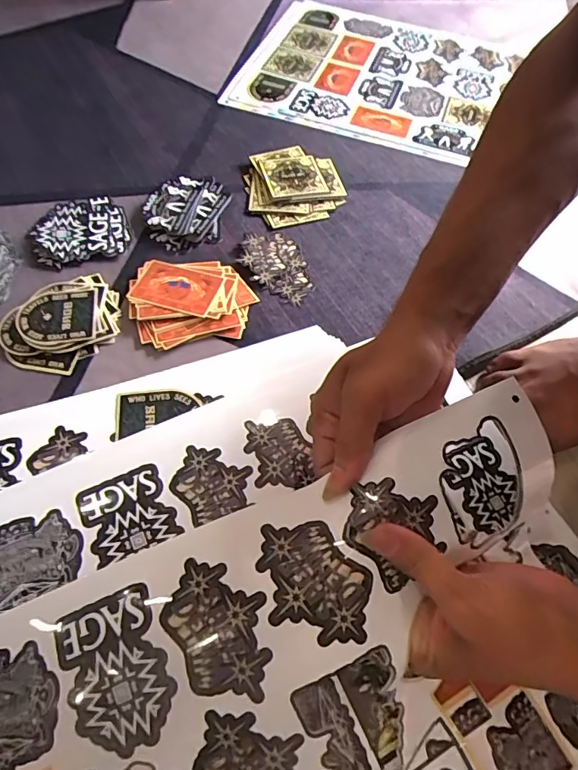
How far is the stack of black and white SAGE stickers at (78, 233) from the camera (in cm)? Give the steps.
Opposite edges: (28, 243), (129, 223)
Physical size ≈ 10.6 cm
Apparent size = √((129 − 28)² + (243 − 223)²) = 103 px
Focal length ≈ 470 px
Depth = focal length × physical size / apparent size = 470 × 10.6 / 103 = 48.4 cm
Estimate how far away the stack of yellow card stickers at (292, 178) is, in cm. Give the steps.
Opposite edges: (244, 189), (346, 189)
Physical size ≈ 11.7 cm
Apparent size = 346 − 244 = 102 px
Depth = focal length × physical size / apparent size = 470 × 11.7 / 102 = 53.9 cm
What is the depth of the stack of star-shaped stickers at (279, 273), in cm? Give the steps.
Opposite edges: (239, 244), (313, 287)
Physical size ≈ 8.8 cm
Apparent size = √((313 − 239)² + (287 − 244)²) = 86 px
Depth = focal length × physical size / apparent size = 470 × 8.8 / 86 = 48.1 cm
